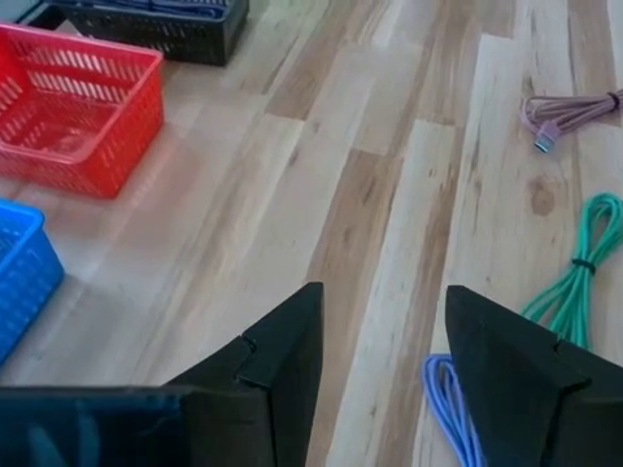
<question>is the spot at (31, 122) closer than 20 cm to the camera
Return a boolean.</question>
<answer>false</answer>
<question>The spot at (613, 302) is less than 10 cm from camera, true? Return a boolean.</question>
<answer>false</answer>
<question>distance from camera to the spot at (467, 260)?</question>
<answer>28.3 cm</answer>
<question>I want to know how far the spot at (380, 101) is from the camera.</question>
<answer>37.0 cm</answer>
